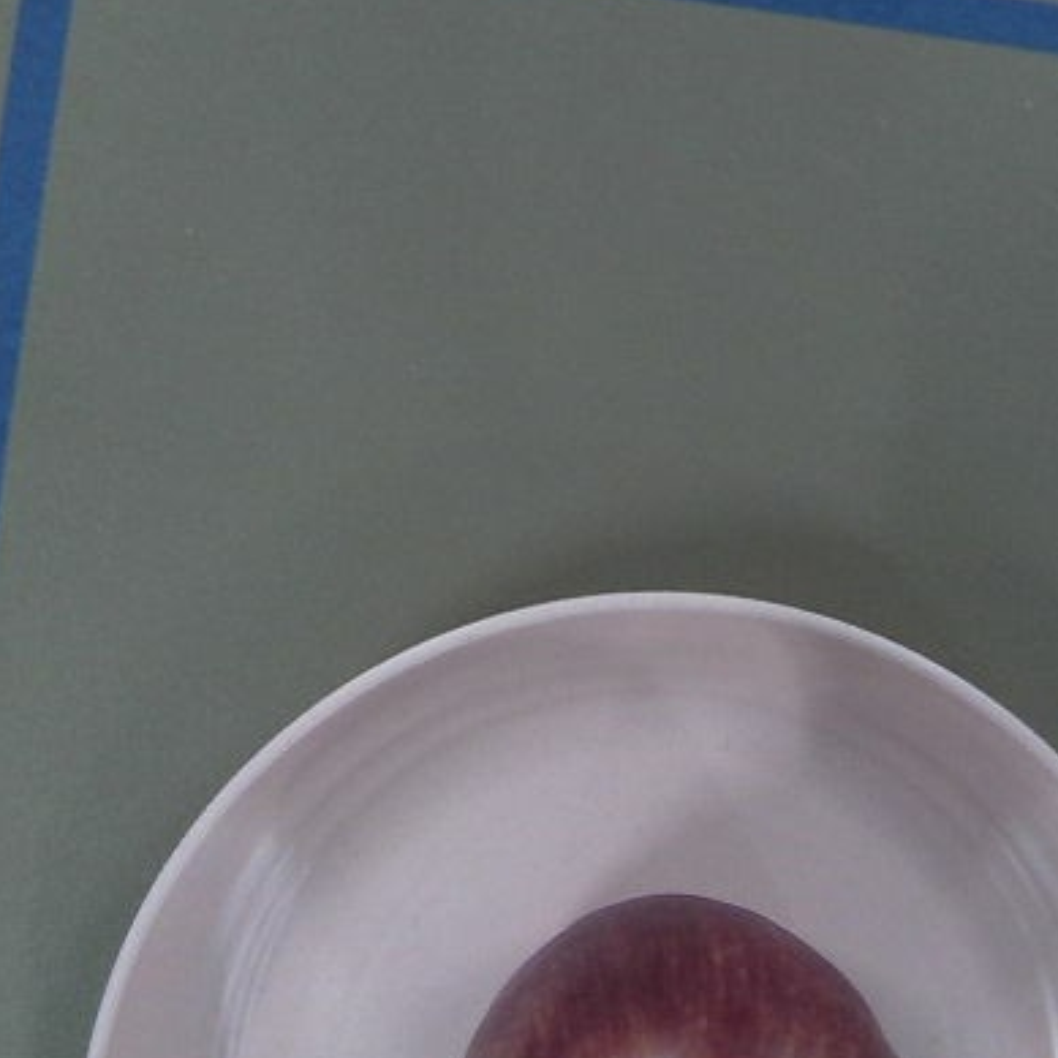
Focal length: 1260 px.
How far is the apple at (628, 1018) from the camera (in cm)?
21.5
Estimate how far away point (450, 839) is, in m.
0.24
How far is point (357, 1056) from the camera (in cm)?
23.6
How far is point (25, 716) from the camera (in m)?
0.25
